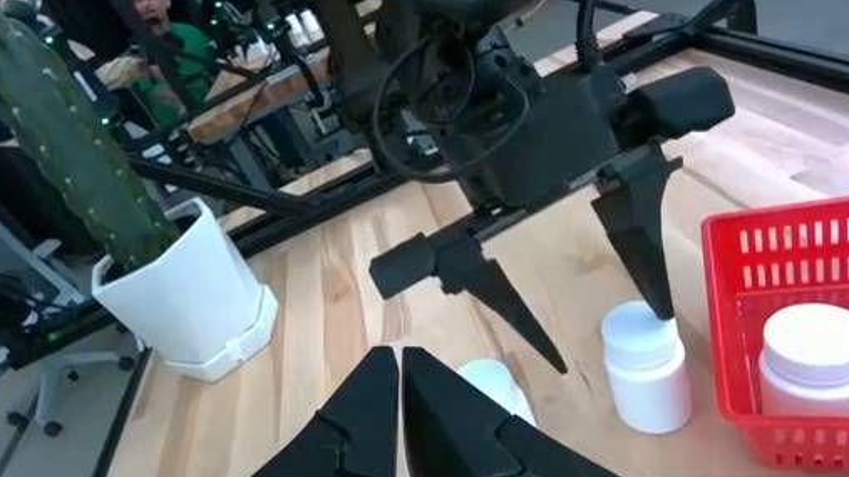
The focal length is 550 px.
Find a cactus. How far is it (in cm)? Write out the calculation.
Location: (76, 144)
Edges: (28, 155), (91, 108)
Size in the image = sqrt((91 - 28)**2 + (155 - 108)**2) = 79 px
Real size ~ 6.4 cm
Distance = focal length * real size / size in the image = 550 * 6.4 / 79 = 44.6 cm
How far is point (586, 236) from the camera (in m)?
0.46
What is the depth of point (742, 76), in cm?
53.8
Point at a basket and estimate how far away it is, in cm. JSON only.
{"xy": [774, 441], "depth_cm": 24.2}
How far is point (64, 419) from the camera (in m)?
2.44
